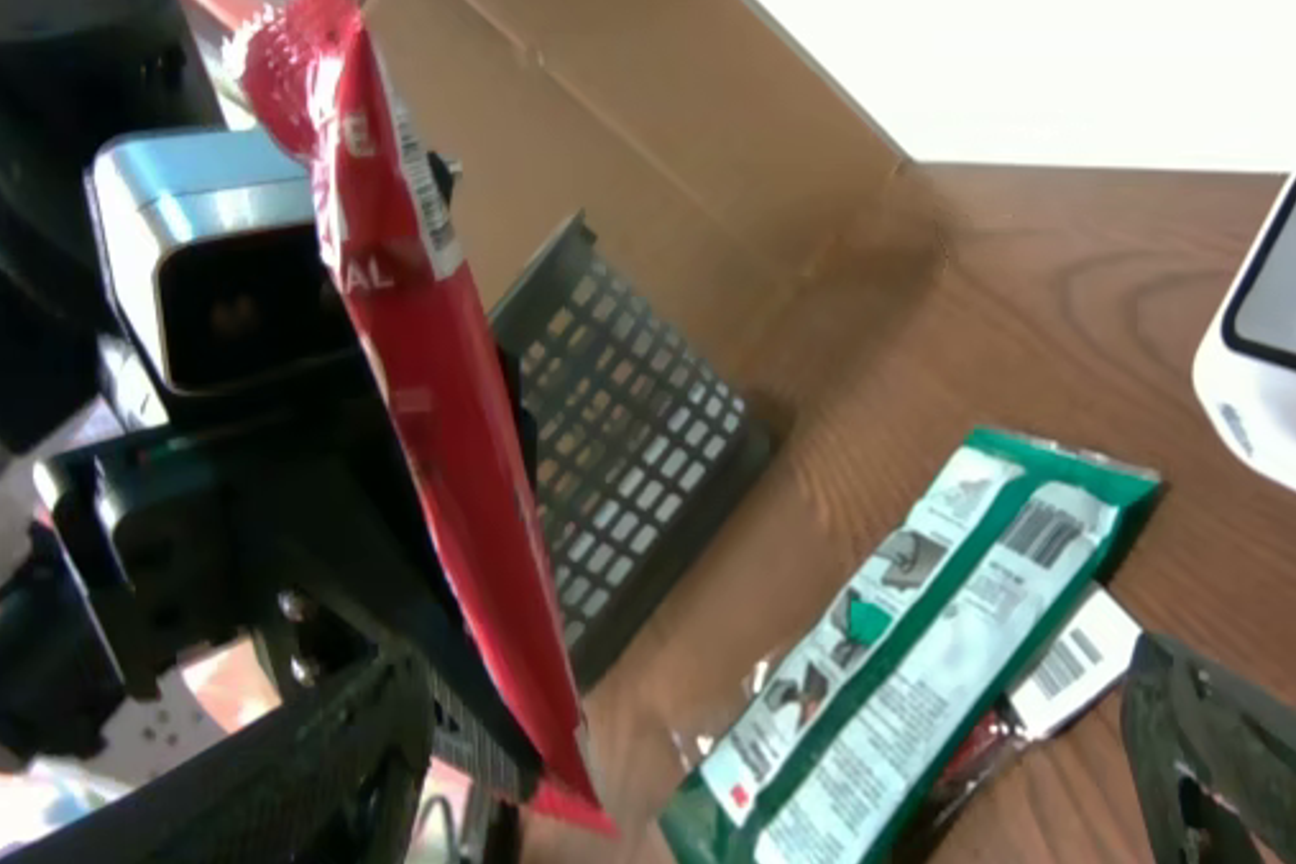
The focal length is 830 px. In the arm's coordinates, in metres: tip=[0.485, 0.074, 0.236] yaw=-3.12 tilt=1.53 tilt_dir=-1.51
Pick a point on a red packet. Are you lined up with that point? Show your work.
Red packet: pixel (318, 88)
Going straight down, the gripper lands: below the image
Offset right in the image ~ 0.006 m
Offset up in the image ~ 0.046 m
Image right, in the arm's axes = (cos(yaw), sin(yaw)) = (cos(-3.12), sin(-3.12)) = (-1.000, -0.022)
Image up, in the arm's axes = (-sin(yaw), cos(yaw)) = (0.022, -1.000)
Move = offset right * image right + offset up * image up = 0.006 * (-1.000, -0.022) + 0.046 * (0.022, -1.000) = (-0.005, -0.046) m
Target = tip + move = (0.485, 0.074) + (-0.005, -0.046) = (0.480, 0.028) m
Length of the move = sqrt((-0.005)**2 + (-0.046)**2) = 0.046 m
Lined up (within 0.02 m)? 0.046 >= 0.02, so no
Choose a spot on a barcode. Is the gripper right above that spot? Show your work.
Barcode: pixel (1044, 527)
Going straight down, the gripper lands: below the image
Offset right in the image ~ -0.031 m
Offset up in the image ~ 0.269 m
Image right, in the arm's axes = (cos(yaw), sin(yaw)) = (cos(-3.12), sin(-3.12)) = (-1.000, -0.022)
Image up, in the arm's axes = (-sin(yaw), cos(yaw)) = (0.022, -1.000)
Move = offset right * image right + offset up * image up = -0.031 * (-1.000, -0.022) + 0.269 * (0.022, -1.000) = (0.037, -0.268) m
Target = tip + move = (0.485, 0.074) + (0.037, -0.268) = (0.522, -0.194) m
Length of the move = sqrt(0.037**2 + (-0.268)**2) = 0.271 m
Lined up (within 0.02 m)? 0.271 >= 0.02, so no
